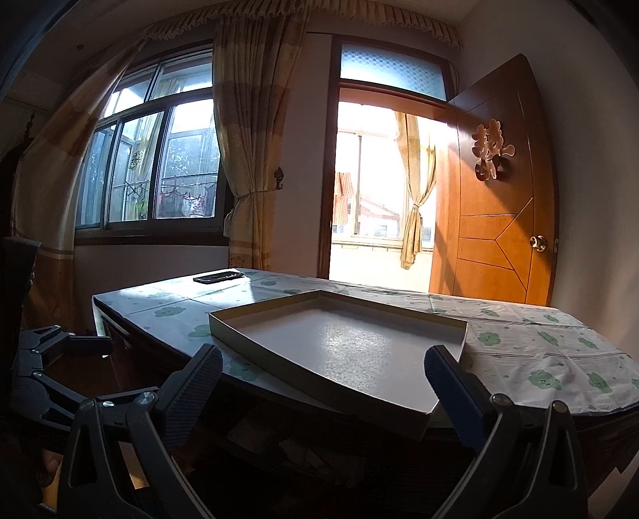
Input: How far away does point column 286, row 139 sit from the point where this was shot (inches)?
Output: 46.9
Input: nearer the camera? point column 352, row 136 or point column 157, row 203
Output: point column 157, row 203
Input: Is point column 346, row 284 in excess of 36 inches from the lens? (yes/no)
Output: no
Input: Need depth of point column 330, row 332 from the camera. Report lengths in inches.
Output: 13.9
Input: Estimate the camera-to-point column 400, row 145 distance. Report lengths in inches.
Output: 103.6
